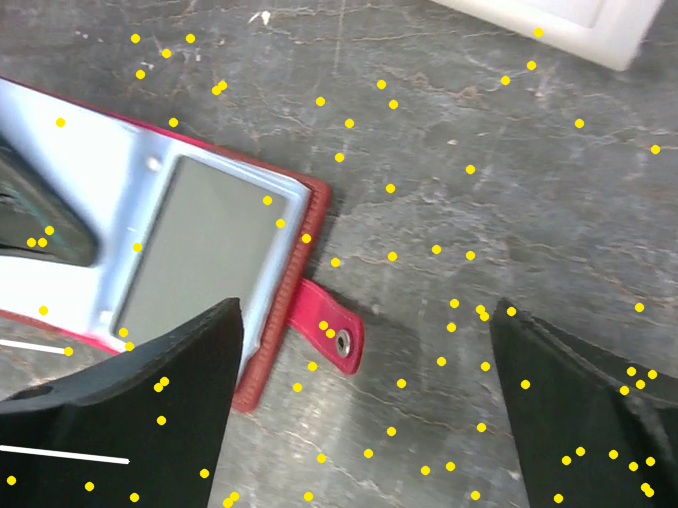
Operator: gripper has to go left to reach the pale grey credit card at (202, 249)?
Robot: yep
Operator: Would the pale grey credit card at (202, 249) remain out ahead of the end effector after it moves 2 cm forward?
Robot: yep
